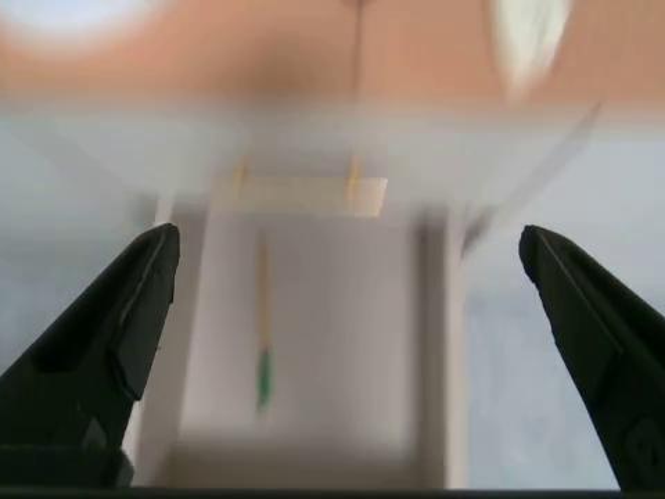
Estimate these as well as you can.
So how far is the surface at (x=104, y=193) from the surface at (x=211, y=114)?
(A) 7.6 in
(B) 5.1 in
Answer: (A) 7.6 in
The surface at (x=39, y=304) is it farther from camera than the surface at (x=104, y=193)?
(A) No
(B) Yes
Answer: (B) Yes
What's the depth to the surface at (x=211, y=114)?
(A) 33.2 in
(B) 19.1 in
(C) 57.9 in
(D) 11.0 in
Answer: (D) 11.0 in
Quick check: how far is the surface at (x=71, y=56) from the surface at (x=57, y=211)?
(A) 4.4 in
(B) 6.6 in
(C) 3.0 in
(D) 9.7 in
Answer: (D) 9.7 in
